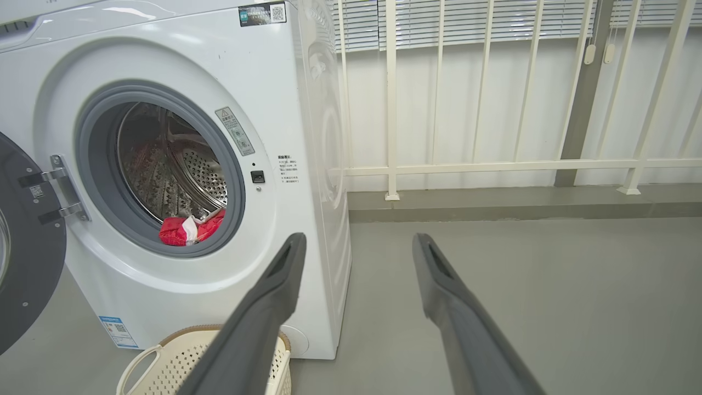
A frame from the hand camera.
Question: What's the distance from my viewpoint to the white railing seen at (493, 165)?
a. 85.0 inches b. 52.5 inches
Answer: b

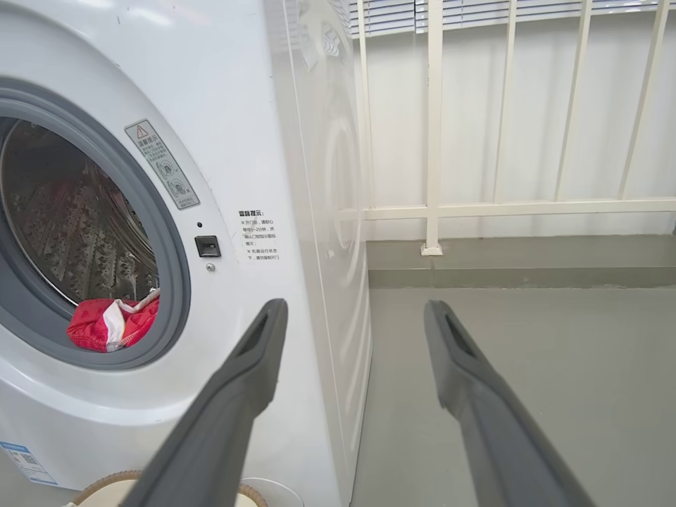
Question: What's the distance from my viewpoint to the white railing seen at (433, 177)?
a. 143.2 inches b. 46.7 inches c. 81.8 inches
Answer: b

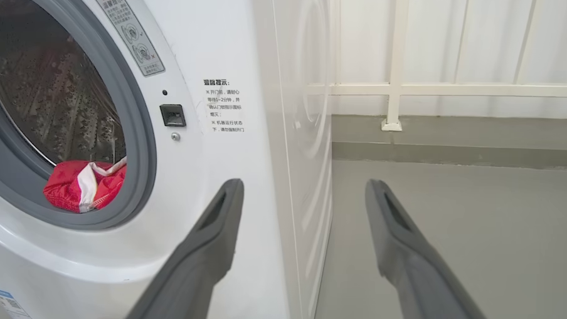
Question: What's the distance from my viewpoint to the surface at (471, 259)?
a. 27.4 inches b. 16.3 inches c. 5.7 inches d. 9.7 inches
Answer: a

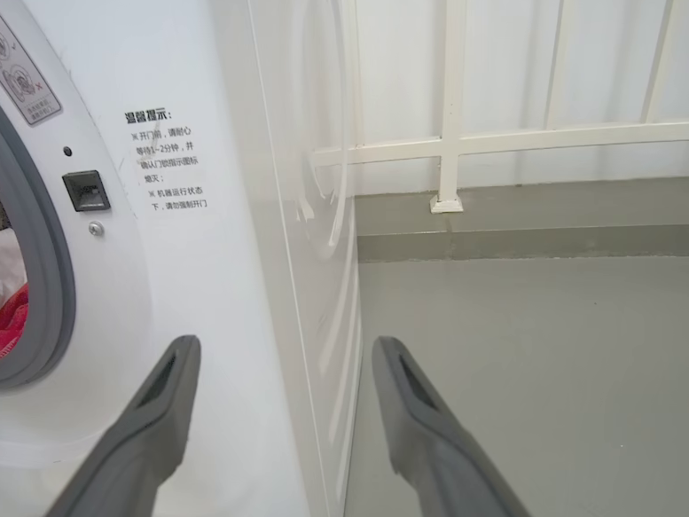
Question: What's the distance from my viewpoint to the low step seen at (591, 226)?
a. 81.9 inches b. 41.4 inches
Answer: b

